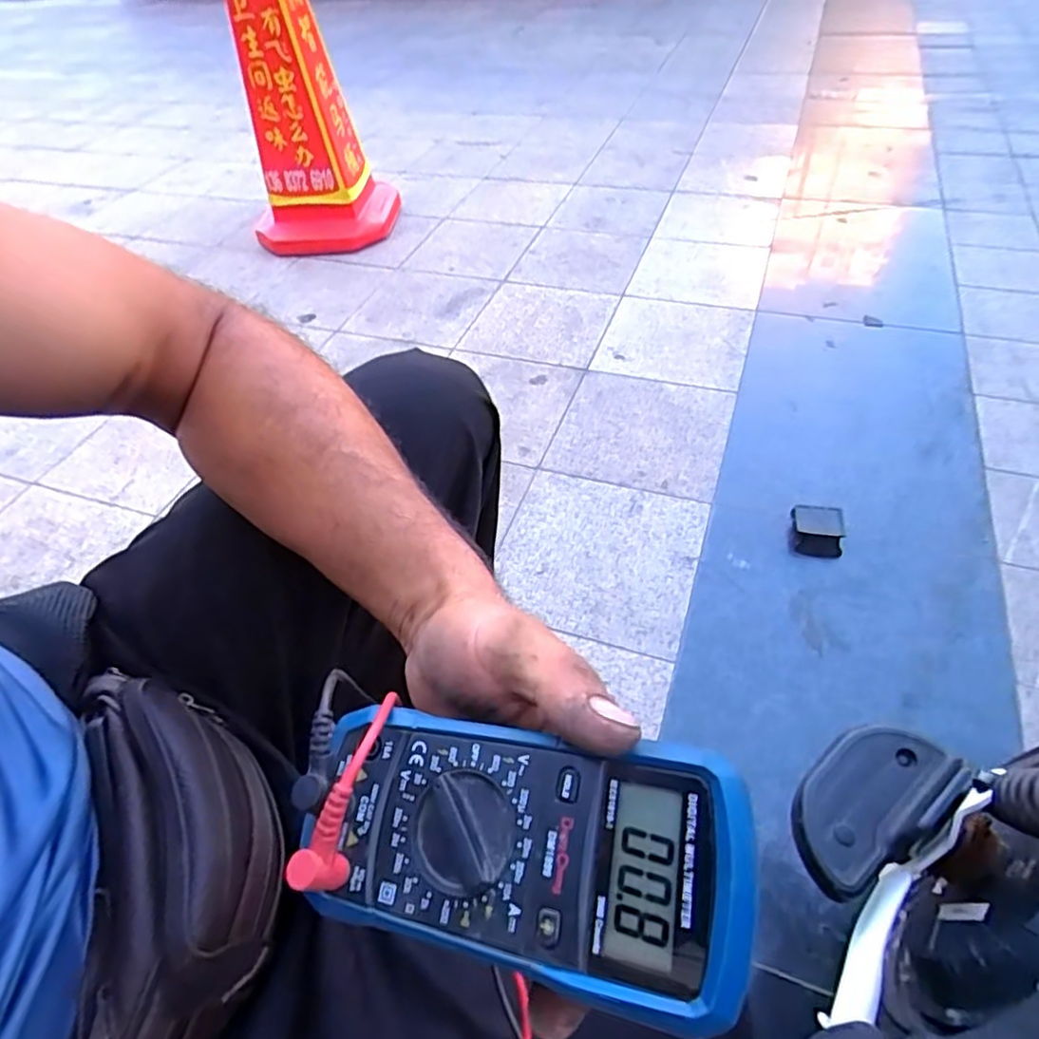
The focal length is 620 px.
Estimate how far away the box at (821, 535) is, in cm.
94.0
